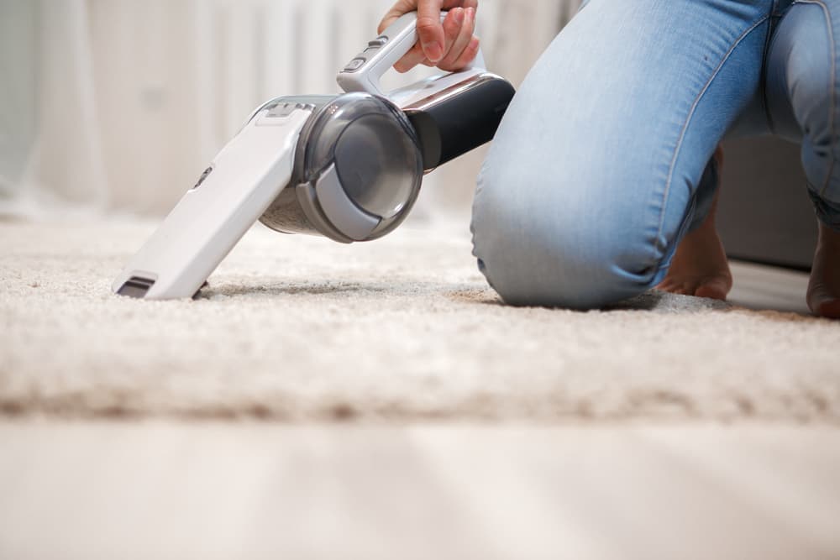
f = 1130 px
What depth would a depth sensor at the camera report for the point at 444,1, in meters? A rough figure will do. approx. 1.09 meters
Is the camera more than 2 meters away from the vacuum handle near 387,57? no
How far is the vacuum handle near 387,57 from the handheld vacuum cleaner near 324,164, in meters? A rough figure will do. approx. 0.15 meters
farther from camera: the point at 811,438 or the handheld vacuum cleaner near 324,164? the handheld vacuum cleaner near 324,164
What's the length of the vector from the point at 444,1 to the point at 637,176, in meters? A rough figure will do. approx. 0.28 meters
